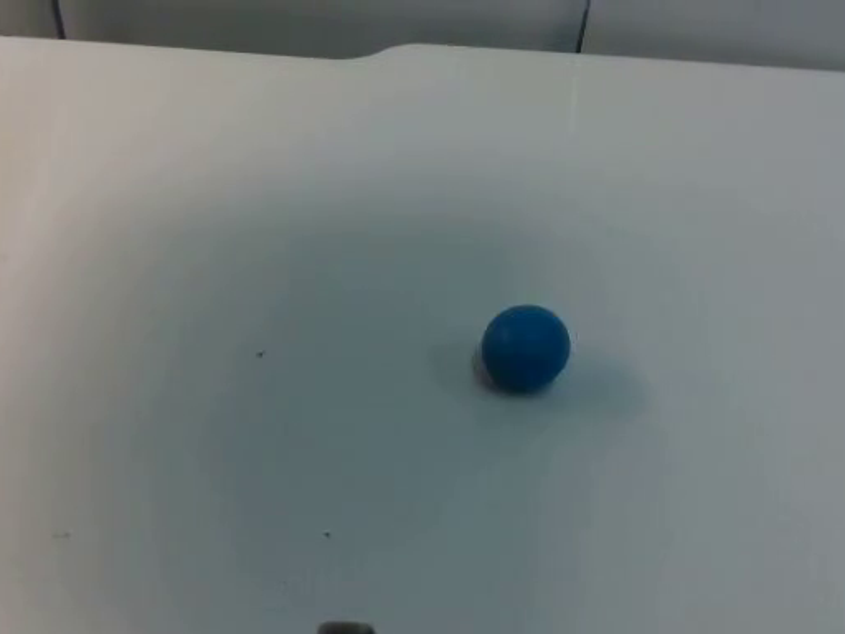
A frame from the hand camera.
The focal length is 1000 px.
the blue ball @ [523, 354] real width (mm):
45
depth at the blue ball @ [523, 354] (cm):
49
